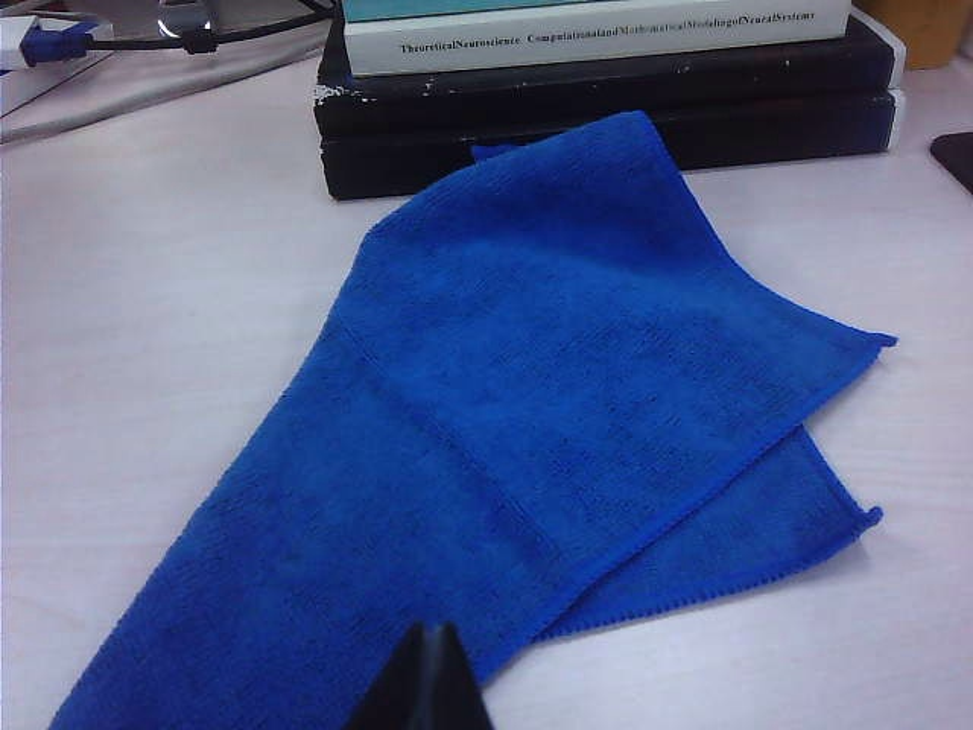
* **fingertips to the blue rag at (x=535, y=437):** 14.3 centimeters
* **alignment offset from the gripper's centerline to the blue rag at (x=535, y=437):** right by 2.0 centimeters, then down by 6.4 centimeters
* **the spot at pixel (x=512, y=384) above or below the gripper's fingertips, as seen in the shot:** above
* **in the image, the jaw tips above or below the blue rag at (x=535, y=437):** below
